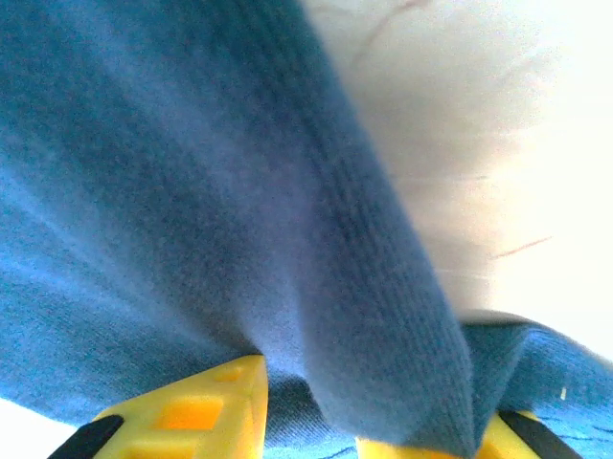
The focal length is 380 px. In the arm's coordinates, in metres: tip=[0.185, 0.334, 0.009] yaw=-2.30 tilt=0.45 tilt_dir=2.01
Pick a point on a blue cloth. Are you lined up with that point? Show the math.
Blue cloth: at (287, 239)
Where the gripper would land: (308, 372)
Offset right in the picture ≈ -0.003 m
Offset up in the picture ≈ 0.051 m
Picture right, in the arm's axes = (cos(yaw), sin(yaw)) = (cos(-2.30), sin(-2.30)) = (-0.666, -0.746)
Picture up, in the arm's axes = (-sin(yaw), cos(yaw)) = (0.746, -0.666)
Move = offset right × picture right + offset up × picture up = -0.003 × (-0.666, -0.746) + 0.051 × (0.746, -0.666) = (0.040, -0.032) m
New position = tip + move = (0.185, 0.334) + (0.040, -0.032) = (0.225, 0.302) m
Length of the move = √(0.040² + (-0.032)²) = 0.051 m
Lined up (within 0.02 m)? 0.051 ≥ 0.02, so no
